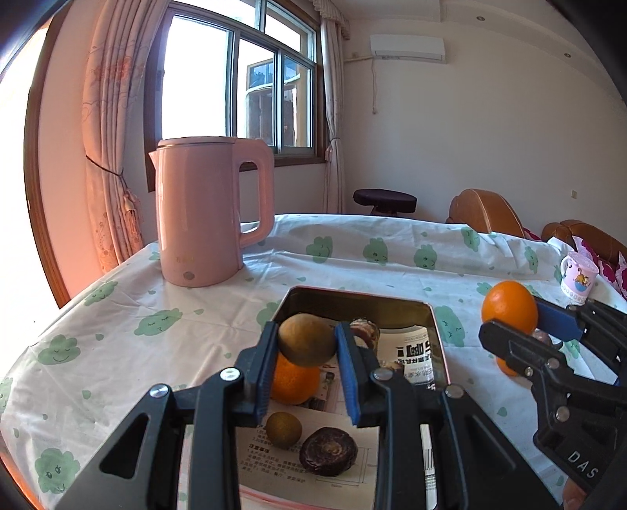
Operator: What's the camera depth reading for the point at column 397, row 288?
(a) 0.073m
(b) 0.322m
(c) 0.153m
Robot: b
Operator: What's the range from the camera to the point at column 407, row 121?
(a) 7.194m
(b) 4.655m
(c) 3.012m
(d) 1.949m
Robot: d
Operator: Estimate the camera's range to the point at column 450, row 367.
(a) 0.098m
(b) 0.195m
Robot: b
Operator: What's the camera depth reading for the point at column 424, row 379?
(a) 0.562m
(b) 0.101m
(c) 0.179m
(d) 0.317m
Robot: c
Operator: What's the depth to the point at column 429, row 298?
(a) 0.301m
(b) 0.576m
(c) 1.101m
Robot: a
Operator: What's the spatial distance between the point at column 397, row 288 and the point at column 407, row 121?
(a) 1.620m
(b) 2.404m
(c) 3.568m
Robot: b
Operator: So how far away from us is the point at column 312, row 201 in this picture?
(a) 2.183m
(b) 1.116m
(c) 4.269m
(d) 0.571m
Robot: a
